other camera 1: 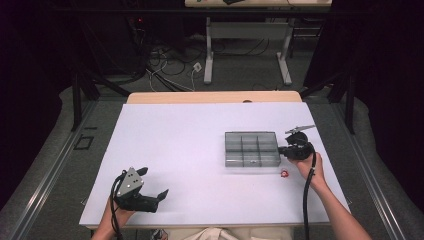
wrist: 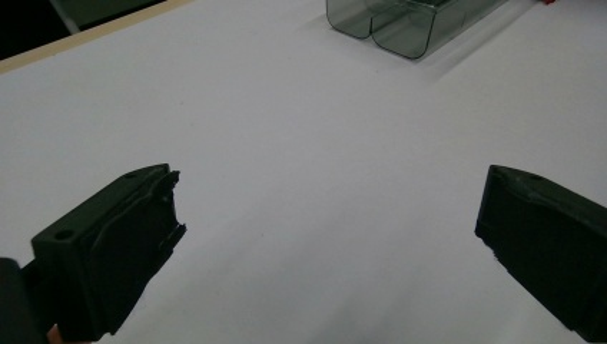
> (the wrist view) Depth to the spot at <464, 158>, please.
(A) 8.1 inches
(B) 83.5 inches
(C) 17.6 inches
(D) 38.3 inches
(A)
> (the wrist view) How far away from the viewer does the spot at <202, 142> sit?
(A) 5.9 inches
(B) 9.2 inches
(B)
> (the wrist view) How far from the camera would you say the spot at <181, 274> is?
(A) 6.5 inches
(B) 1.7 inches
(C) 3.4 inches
(A)
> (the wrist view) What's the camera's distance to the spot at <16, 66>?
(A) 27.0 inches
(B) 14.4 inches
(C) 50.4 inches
(B)
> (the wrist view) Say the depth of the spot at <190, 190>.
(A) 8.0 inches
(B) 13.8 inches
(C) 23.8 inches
(A)
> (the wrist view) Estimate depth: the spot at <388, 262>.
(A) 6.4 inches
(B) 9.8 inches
(A)
